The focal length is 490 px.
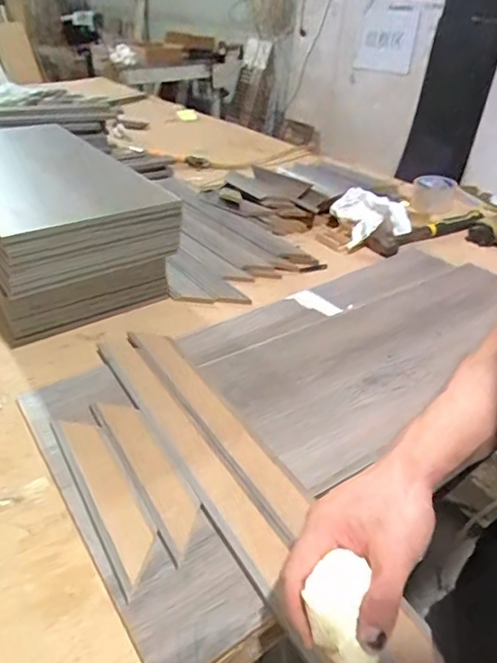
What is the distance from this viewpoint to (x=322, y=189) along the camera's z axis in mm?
1031

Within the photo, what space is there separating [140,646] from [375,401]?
13.40 inches

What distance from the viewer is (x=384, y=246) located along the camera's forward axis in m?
0.901

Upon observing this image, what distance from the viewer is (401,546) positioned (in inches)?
12.84

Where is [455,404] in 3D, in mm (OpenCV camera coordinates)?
(155, 54, 370)

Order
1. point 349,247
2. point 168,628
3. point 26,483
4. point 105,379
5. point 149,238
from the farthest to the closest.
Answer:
1. point 349,247
2. point 149,238
3. point 105,379
4. point 26,483
5. point 168,628

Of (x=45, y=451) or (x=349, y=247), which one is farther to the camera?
(x=349, y=247)

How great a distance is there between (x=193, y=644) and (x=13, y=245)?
44.4 centimetres

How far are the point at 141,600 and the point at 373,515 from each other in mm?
196

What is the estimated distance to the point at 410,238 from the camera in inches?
37.55

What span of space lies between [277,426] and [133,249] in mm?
312

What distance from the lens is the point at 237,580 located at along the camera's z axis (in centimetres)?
39.8

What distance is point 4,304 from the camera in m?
0.654

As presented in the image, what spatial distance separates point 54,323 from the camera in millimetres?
689

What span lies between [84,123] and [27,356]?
0.770 meters

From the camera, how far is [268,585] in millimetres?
387

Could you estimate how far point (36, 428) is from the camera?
0.534 metres

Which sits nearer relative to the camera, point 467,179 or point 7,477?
point 7,477

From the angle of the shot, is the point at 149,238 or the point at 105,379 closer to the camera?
the point at 105,379

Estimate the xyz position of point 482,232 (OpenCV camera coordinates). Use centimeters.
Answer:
(43.0, -18.2, 90.6)

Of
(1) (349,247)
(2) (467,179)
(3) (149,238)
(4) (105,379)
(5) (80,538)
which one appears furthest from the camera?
(2) (467,179)

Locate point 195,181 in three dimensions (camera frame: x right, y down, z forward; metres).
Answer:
(-0.134, -0.379, 1.246)

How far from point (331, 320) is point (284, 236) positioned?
1.011 ft
